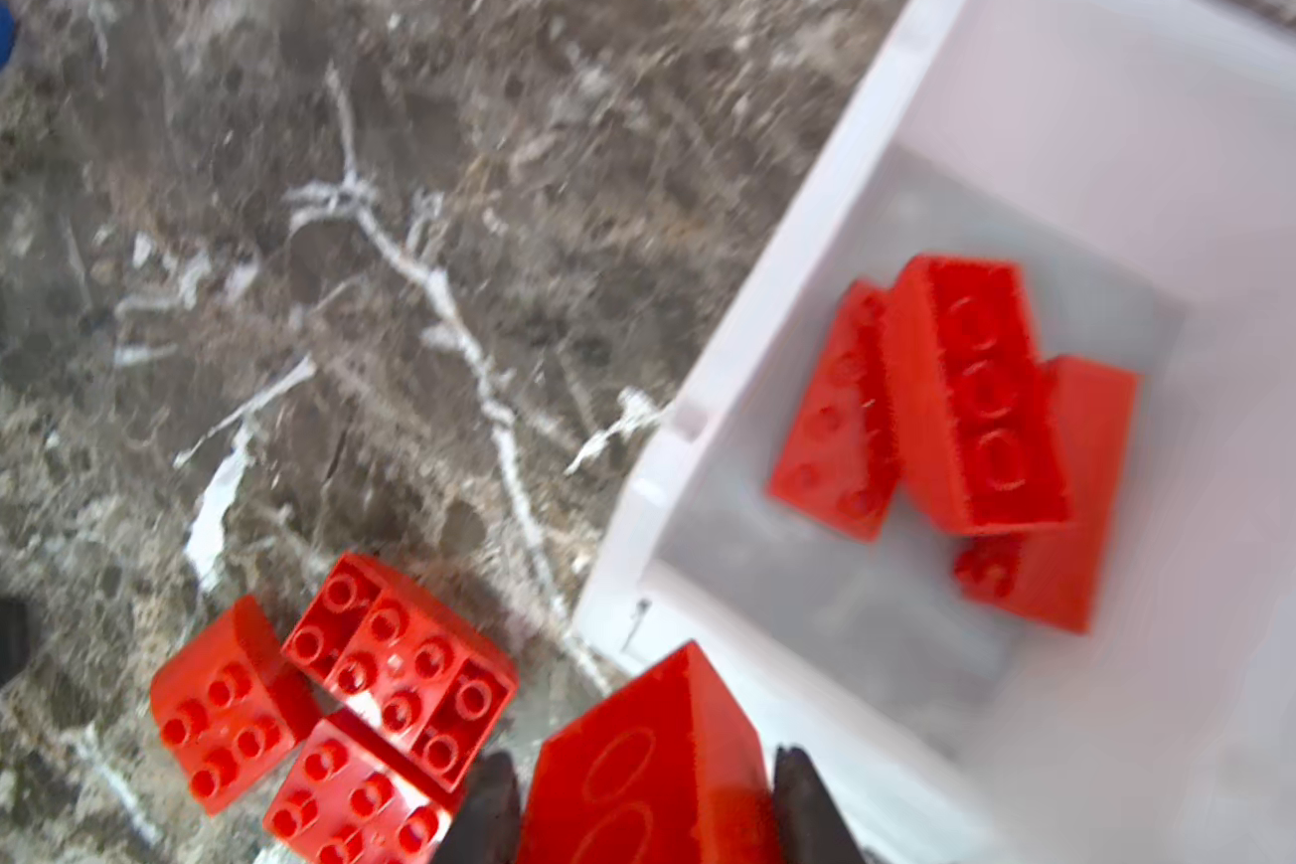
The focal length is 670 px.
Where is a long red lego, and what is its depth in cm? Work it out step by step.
Pixel: (985, 483)
Edges: (943, 256), (995, 532)
Apparent span = √((995 − 943)² + (532 − 256)²) = 281 px
Real span ≈ 6.4 cm
Depth = focal length × real span ÷ apparent span = 670 × 6.4 ÷ 281 = 15.3 cm
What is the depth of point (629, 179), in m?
0.224
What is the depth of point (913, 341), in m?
0.165
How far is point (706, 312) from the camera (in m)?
0.216
